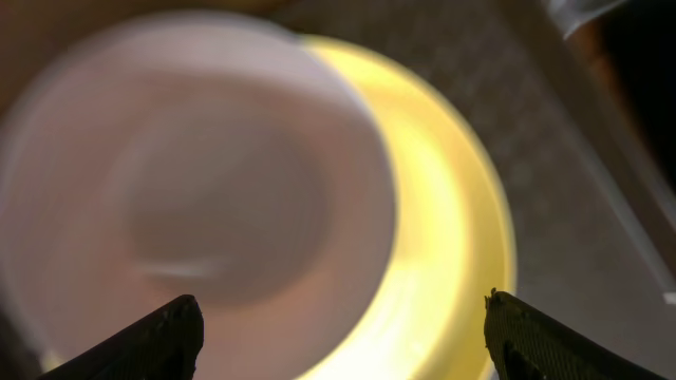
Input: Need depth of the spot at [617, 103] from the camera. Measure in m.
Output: Approx. 0.180 meters
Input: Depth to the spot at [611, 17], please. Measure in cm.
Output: Approx. 18.0 centimeters
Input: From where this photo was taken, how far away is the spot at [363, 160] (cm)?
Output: Approx. 16.3 centimeters
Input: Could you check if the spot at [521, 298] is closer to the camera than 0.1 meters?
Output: No
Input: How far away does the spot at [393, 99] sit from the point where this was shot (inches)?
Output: Approx. 6.4 inches
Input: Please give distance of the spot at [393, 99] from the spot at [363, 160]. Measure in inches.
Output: Approx. 1.3 inches
